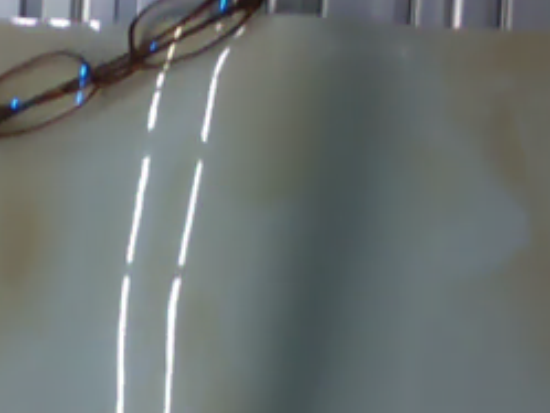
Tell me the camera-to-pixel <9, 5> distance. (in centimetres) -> It's 40.6 centimeters away.
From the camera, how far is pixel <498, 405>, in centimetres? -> Estimated at 44.0 centimeters.
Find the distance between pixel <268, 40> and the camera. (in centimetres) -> I'd estimate 42.4 centimeters.
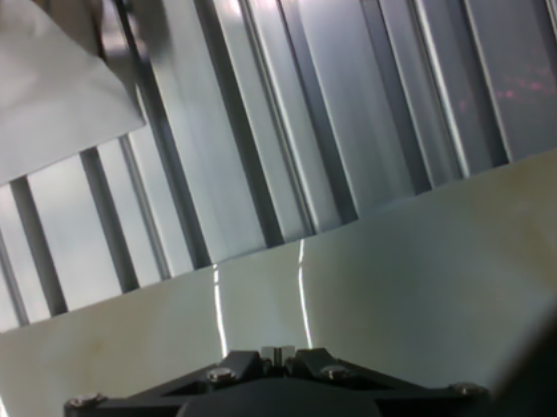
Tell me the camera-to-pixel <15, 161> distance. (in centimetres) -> It's 31.2 centimeters away.
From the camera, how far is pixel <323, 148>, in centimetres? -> Estimated at 30.3 centimeters.
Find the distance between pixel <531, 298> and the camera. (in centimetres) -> I'd estimate 29.9 centimeters.
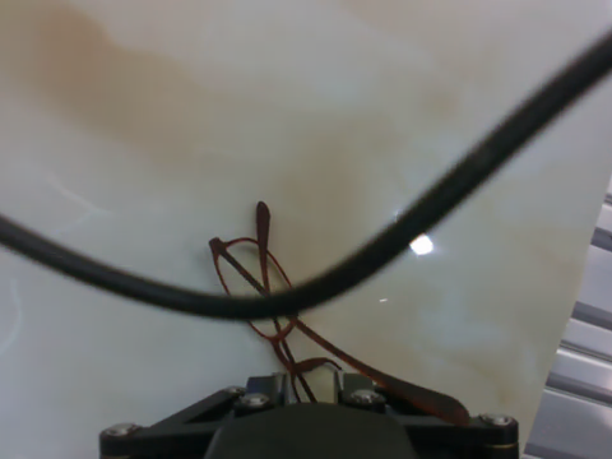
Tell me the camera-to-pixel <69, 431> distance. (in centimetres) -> It's 25.8 centimeters away.
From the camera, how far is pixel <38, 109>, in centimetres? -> Estimated at 24.1 centimeters.
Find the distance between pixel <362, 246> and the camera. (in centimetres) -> I'd estimate 27.3 centimeters.
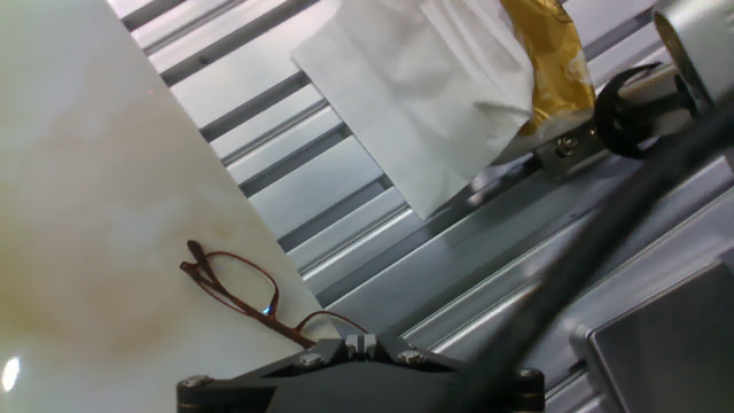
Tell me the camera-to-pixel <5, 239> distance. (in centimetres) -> It's 29.1 centimeters away.
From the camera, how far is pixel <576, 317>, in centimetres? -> Estimated at 31.7 centimeters.
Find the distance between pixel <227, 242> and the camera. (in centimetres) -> I'd estimate 30.2 centimeters.
